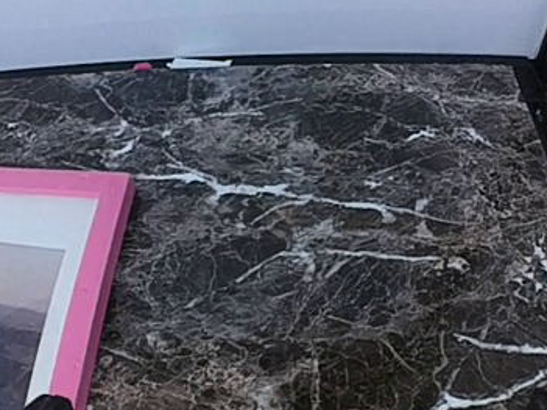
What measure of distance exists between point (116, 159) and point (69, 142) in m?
0.05

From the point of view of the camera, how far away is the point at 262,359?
0.34m

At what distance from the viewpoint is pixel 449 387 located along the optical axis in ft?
1.06

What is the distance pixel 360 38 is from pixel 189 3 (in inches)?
6.85

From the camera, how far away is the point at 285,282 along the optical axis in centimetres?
37.1

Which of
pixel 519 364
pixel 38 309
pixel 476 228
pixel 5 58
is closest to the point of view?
pixel 519 364

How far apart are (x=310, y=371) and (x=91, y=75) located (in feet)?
1.16

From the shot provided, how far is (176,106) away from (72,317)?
21.5cm

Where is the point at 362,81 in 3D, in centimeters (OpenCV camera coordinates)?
(8.2, -11.4, 48.0)

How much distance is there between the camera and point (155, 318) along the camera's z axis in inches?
14.14

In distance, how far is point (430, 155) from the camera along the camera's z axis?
42.8 centimetres

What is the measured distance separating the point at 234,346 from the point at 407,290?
0.410ft

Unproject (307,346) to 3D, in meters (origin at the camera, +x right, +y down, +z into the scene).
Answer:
(0.022, 0.094, 0.344)

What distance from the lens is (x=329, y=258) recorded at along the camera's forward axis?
1.250ft

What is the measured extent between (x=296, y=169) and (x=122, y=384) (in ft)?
0.69

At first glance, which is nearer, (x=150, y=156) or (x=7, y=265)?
(x=7, y=265)

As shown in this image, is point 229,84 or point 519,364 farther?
point 229,84

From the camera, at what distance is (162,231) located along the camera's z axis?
398mm

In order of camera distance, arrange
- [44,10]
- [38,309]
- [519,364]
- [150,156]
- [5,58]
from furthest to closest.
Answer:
[5,58] → [44,10] → [150,156] → [38,309] → [519,364]

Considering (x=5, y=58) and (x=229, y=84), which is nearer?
(x=229, y=84)

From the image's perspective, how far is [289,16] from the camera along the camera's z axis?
0.49m

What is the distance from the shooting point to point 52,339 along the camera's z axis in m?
0.34

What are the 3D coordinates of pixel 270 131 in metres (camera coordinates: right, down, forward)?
(-0.003, -0.062, 0.450)
